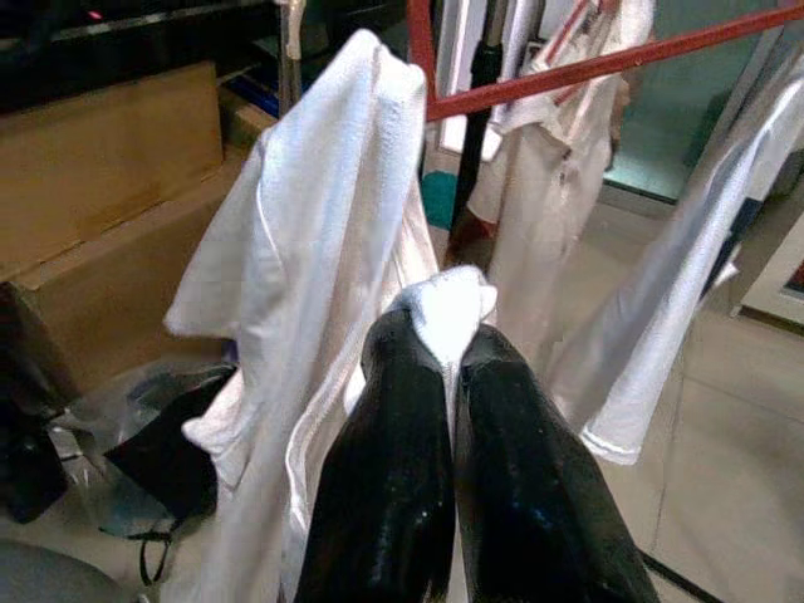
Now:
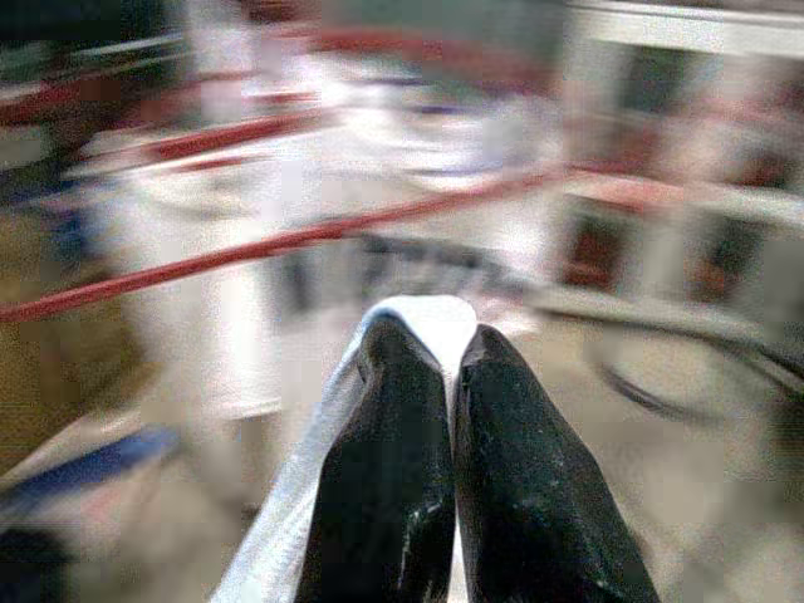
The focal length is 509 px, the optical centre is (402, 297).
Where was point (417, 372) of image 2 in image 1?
on the gripper
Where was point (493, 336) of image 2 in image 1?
on the gripper
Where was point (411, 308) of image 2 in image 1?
moved
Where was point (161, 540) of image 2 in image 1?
hidden
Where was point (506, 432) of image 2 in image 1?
on the gripper
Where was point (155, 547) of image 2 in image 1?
hidden
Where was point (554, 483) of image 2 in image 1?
on the gripper
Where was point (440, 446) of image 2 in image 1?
on the gripper
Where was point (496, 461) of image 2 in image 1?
on the gripper
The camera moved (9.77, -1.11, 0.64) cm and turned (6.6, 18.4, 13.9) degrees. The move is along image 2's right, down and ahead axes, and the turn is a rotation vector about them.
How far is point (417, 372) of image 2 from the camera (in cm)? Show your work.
Same point in image 1: it moves with the camera, so can't triangulate
Depth by eye ≈ 7.3 cm
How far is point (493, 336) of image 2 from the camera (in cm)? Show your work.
Same point in image 1: it moves with the camera, so can't triangulate
Depth by eye ≈ 8.9 cm
